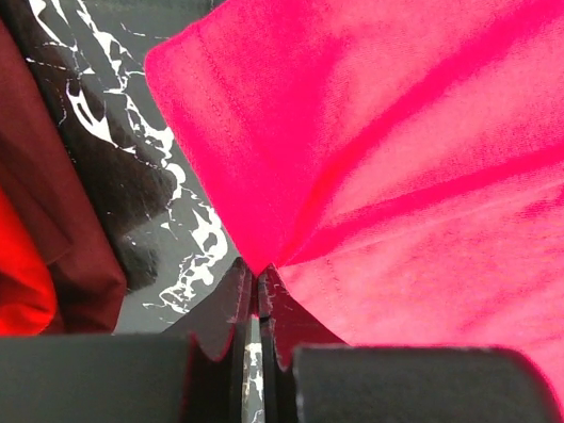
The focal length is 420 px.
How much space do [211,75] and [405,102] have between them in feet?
0.229

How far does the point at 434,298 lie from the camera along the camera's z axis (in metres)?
0.178

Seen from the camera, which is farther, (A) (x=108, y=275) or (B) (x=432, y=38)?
(A) (x=108, y=275)

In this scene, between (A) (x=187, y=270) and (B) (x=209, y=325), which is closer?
(B) (x=209, y=325)

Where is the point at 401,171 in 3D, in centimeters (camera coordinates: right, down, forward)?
(4.3, -1.5, 15.4)

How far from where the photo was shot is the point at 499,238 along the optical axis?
161mm

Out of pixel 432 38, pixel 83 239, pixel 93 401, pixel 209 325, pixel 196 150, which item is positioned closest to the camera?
pixel 93 401

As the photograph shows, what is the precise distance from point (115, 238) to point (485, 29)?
17.9cm

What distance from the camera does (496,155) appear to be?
0.148 meters

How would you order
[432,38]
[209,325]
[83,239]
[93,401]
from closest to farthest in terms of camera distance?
[93,401] → [209,325] → [432,38] → [83,239]

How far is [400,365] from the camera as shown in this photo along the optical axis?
3.3 cm

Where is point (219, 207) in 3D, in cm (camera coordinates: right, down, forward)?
(-2.5, -0.2, 16.6)

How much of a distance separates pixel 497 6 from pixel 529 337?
130mm

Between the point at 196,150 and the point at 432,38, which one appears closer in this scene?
the point at 432,38

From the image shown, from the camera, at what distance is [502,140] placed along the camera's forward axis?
0.479ft

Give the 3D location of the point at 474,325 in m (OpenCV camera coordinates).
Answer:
(0.082, 0.049, 0.179)

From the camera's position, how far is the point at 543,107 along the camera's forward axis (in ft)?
0.458

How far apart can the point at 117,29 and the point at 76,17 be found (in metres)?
0.019

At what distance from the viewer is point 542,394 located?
1.25 inches

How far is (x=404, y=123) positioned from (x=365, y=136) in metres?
0.014

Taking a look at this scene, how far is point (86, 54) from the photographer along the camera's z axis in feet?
0.553

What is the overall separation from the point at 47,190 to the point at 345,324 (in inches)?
6.02

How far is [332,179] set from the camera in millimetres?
158
